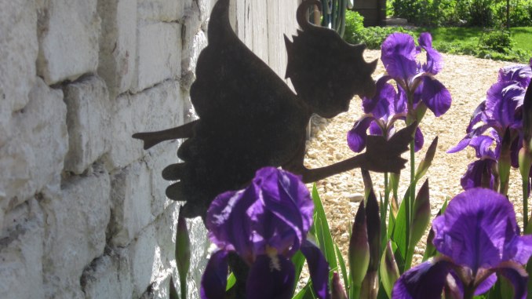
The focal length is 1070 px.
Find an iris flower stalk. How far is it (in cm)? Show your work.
Position in the image: (415, 86)
Edges: (409, 34), (409, 221)
Span in the image = 221 - 34 = 187 px
True span ~ 26.1 cm
Distance from the camera = focal length * true span / span in the image = 1070 * 26.1 / 187 = 149.3 cm
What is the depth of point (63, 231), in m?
1.170
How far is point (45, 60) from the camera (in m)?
1.122
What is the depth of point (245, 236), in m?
1.005
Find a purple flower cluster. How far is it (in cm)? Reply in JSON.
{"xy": [510, 117], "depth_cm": 140.4}
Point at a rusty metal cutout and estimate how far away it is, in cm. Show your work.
Position in the image: (267, 111)
Edges: (145, 148), (373, 68)
Span in the image = sqrt((373 - 145)**2 + (148 - 68)**2) = 242 px
True span ~ 26.1 cm
Distance from the camera = focal length * true span / span in the image = 1070 * 26.1 / 242 = 115.4 cm
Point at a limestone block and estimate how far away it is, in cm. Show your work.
Position in the image: (76, 225)
Edges: (59, 278), (94, 172)
Span in the image = sqrt((94 - 59)**2 + (278 - 172)**2) = 112 px
True span ~ 12.7 cm
Distance from the camera = focal length * true span / span in the image = 1070 * 12.7 / 112 = 121.3 cm
